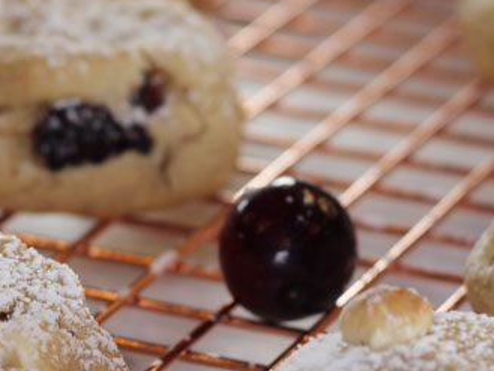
distance the dark red cherry at [287, 250] and the white chocolate chunk at [385, 317]
Roughly is fine. Reply in plain English. approx 41 mm
Is it point [328, 87] or the white chocolate chunk at [385, 317] that's closer to the camera? Reply in plain English. The white chocolate chunk at [385, 317] is closest.
How far are point [382, 54] and point [457, 208] from each other? Roughly is fine. Reply in plain English. Close to 70 mm.
Is the distance from the camera to point [445, 334] smaller than the distance from the camera to point [457, 208]? True or false? True
Work out how far the dark red cherry at [287, 250] is from the camera's viewpoint. Roughly is fine. Reply in plain English. Its depth is about 380 mm.
I want to know how far point [382, 54] is from the camera. Roughly is fine. Reply in plain English. Somewhere near 483 mm.
